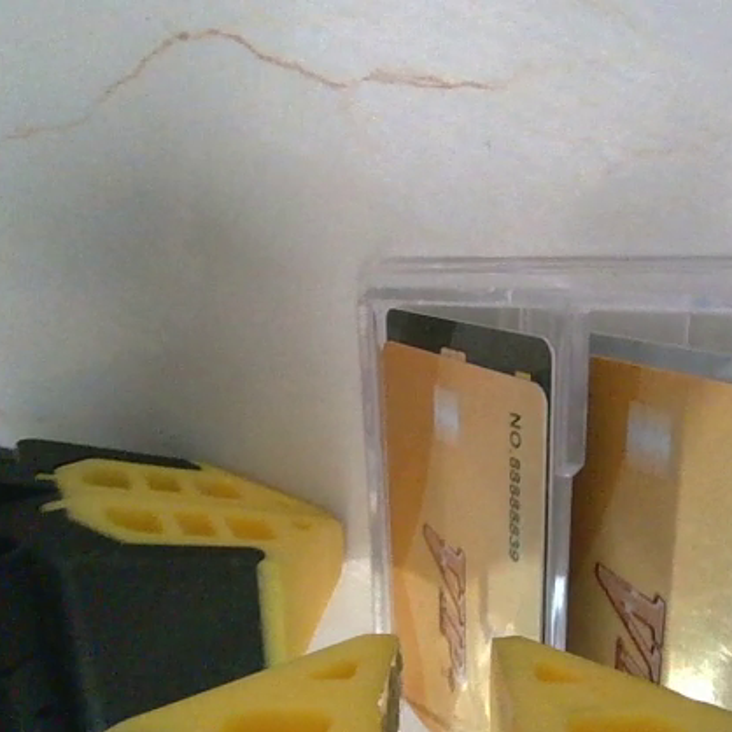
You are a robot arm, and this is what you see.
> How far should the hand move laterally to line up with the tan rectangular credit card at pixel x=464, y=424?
Right by 3 millimetres
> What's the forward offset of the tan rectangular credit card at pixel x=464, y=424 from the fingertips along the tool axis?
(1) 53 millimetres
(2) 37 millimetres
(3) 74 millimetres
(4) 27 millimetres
(2) 37 millimetres
